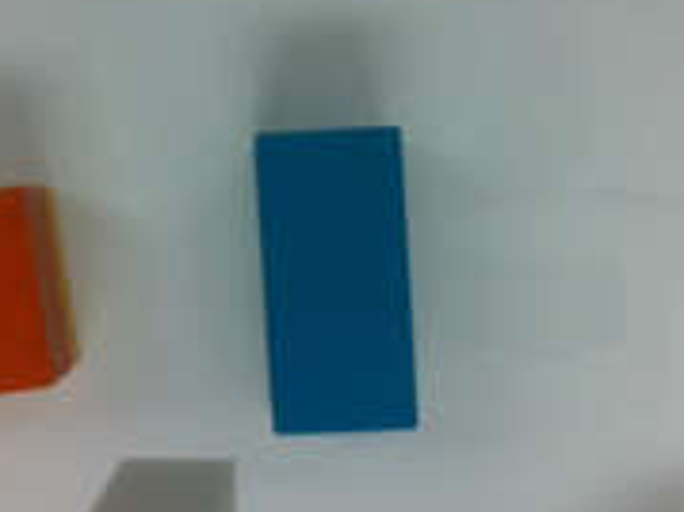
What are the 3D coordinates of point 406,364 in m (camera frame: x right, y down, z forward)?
(0.013, 0.021, 0.232)

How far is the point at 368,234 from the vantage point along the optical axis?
230 millimetres

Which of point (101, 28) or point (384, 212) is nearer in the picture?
point (384, 212)

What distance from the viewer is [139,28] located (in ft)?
0.826

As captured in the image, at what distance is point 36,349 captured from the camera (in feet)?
0.744

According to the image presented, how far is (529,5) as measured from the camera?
255 mm

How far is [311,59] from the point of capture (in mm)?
254

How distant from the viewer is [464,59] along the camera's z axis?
0.255 meters

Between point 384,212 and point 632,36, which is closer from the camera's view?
point 384,212

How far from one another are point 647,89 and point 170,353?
0.119 metres

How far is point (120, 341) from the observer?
256 millimetres

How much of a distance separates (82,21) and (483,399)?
120mm

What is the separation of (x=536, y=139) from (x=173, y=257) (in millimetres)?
84

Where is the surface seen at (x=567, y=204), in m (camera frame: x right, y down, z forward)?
(0.049, -0.011, 0.258)

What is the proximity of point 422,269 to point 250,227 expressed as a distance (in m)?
0.039

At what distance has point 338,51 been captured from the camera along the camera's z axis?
254 mm

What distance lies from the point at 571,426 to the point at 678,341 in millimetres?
30

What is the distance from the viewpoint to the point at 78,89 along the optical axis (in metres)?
0.252

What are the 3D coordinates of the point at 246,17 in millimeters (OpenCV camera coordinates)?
(-21, -52, 253)

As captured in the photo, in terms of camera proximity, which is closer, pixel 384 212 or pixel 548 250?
pixel 384 212

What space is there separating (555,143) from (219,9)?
0.079m
